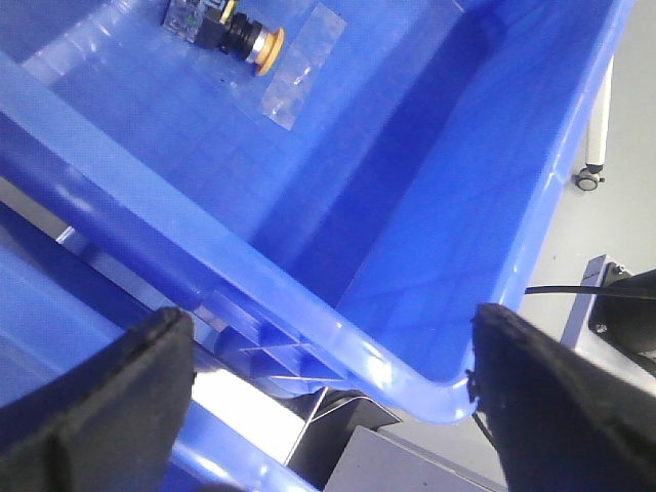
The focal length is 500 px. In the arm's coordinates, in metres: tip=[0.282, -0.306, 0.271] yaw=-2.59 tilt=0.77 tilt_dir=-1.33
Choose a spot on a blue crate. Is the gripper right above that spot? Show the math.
Blue crate: at (346, 238)
Where the gripper would land: (221, 397)
Gap right in the image ≈ 0.090 m
Gap up in the image ≈ 0.120 m
Image right, in the arm's axes = (cos(yaw), sin(yaw)) = (cos(-2.59), sin(-2.59)) = (-0.852, -0.524)
Image up, in the arm's axes = (-sin(yaw), cos(yaw)) = (0.524, -0.852)
Move = gap right × image right + gap up × image up = 0.090 × (-0.852, -0.524) + 0.120 × (0.524, -0.852) = (-0.014, -0.149) m
New position = tip + move = (0.282, -0.306) + (-0.014, -0.149) = (0.268, -0.455) m
Distance to move = √((-0.014)² + (-0.149)²) = 0.150 m
Lined up (within 0.02 m)? 0.150 ≥ 0.02, so no
